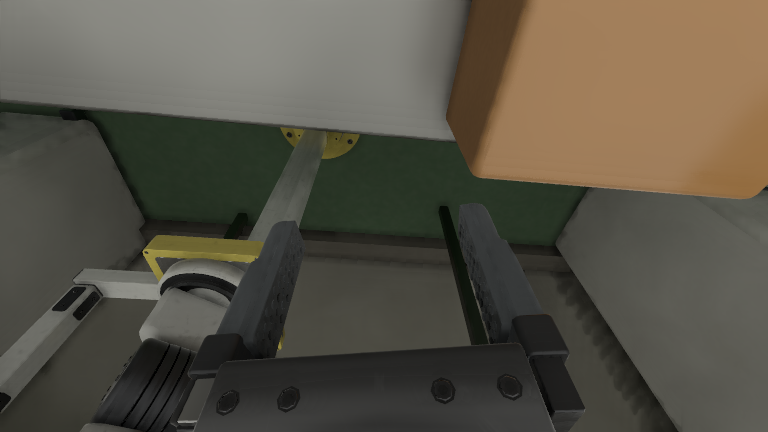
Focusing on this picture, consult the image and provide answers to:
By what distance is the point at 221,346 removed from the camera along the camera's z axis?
8.0 centimetres

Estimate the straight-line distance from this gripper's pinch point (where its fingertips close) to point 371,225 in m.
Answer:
1.583

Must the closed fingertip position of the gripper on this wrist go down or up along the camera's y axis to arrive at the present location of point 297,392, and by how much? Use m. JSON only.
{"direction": "down", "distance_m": 0.032}

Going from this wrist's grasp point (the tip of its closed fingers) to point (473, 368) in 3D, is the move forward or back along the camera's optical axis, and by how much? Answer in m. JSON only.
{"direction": "back", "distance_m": 0.069}

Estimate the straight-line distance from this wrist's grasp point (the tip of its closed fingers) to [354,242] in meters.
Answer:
1.565

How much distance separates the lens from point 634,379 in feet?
4.425

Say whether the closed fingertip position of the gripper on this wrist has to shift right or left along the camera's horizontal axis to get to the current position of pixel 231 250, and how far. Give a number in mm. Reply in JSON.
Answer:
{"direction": "left", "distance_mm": 209}

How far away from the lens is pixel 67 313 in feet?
1.430

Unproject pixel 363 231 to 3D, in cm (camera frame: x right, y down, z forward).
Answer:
(-12.0, 9.1, 173.9)

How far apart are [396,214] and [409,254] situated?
0.256 m

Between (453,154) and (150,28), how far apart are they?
123.0cm

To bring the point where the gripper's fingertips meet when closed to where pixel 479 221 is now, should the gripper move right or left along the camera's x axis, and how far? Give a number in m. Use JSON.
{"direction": "right", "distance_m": 0.038}

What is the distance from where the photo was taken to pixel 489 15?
11.85 inches

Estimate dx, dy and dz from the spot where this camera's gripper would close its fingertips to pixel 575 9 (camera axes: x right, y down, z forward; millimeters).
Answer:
(150, -163, 98)

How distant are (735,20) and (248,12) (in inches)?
18.96

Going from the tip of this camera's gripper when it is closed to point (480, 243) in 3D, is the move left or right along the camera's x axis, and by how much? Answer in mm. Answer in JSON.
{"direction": "right", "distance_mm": 36}

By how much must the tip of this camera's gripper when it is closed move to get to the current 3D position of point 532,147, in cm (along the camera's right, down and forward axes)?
(15.2, -7.4, 17.0)

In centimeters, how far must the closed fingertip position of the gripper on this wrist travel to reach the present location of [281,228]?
4.1

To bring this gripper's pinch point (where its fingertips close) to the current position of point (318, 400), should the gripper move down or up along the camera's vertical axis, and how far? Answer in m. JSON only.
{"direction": "down", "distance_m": 0.033}

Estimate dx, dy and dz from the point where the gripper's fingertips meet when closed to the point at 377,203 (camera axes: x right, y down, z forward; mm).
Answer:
(-33, -73, 1484)
